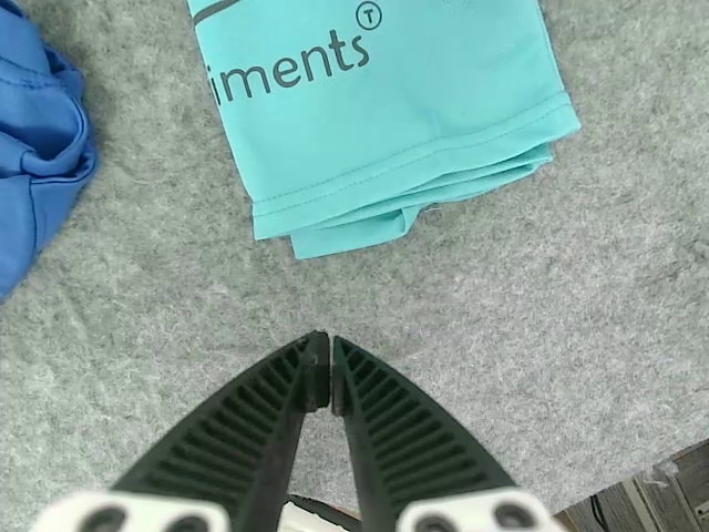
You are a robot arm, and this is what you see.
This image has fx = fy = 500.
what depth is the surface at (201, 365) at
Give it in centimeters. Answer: 26.4 centimeters
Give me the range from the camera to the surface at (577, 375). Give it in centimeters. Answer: 27.5 centimeters
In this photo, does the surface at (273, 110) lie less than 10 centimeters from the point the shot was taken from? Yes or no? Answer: No
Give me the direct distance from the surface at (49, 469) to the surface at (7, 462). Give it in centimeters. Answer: 2.3 centimeters
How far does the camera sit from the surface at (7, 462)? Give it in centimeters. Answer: 27.0 centimeters
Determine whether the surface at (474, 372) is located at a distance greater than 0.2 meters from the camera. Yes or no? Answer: Yes
